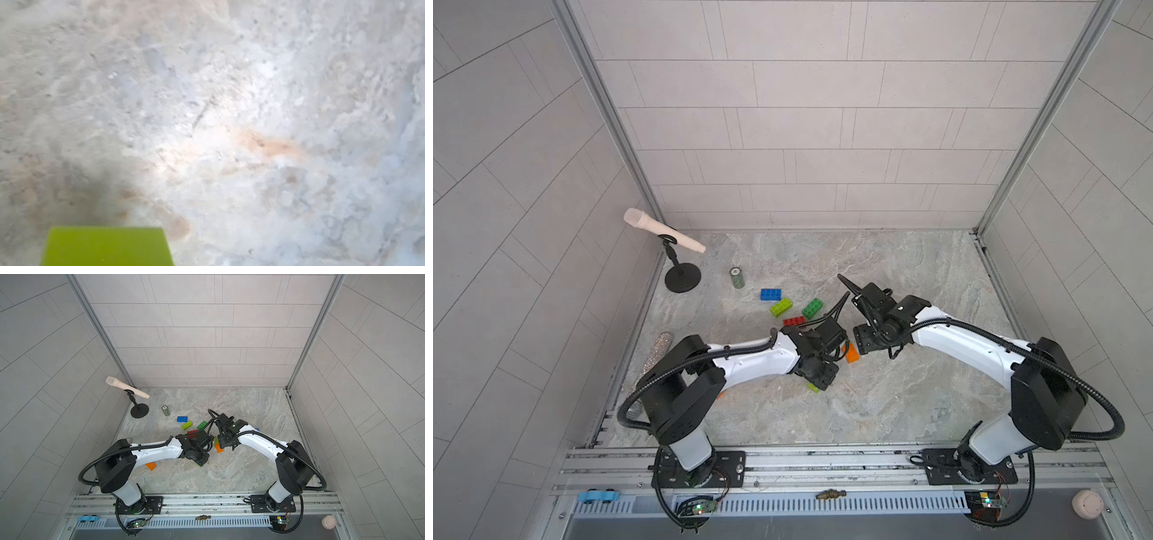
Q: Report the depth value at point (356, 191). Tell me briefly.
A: The camera is separated from point (356, 191) by 14 centimeters.
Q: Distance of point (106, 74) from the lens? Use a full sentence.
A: Seen from the camera, point (106, 74) lies at a depth of 10 centimeters.
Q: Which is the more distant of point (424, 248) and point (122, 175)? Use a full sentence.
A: In terms of distance to the camera, between point (424, 248) and point (122, 175) the larger belongs to point (424, 248).
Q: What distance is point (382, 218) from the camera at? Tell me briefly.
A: The camera is separated from point (382, 218) by 15 centimeters.
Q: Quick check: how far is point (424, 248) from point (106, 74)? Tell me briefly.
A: Point (424, 248) and point (106, 74) sit about 14 centimeters from each other.
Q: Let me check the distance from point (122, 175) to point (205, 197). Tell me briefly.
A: The distance of point (122, 175) from point (205, 197) is about 3 centimeters.
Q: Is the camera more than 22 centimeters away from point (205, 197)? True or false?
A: false
